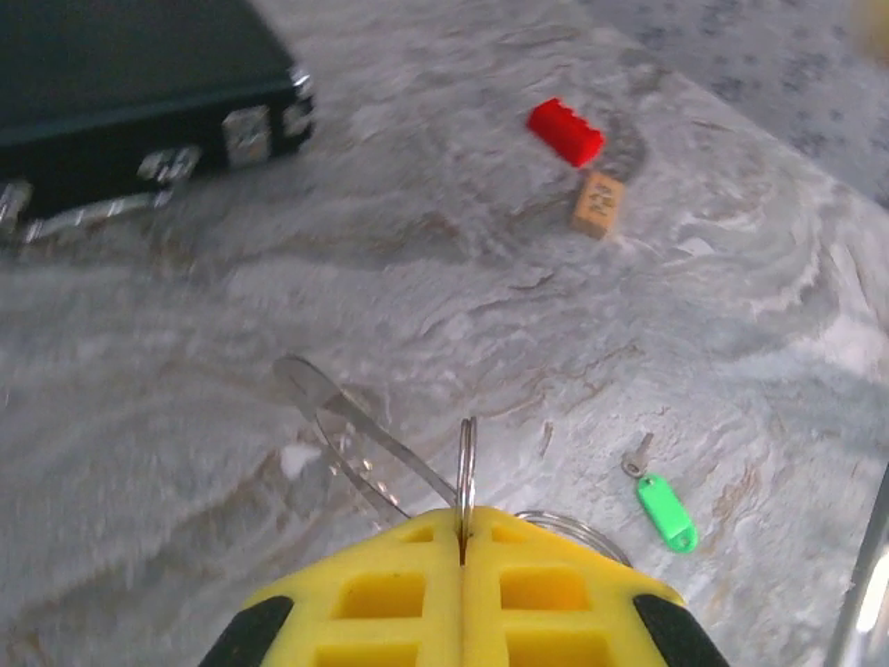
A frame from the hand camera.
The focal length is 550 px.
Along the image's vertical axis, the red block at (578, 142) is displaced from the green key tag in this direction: up.
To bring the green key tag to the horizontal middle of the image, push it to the left.
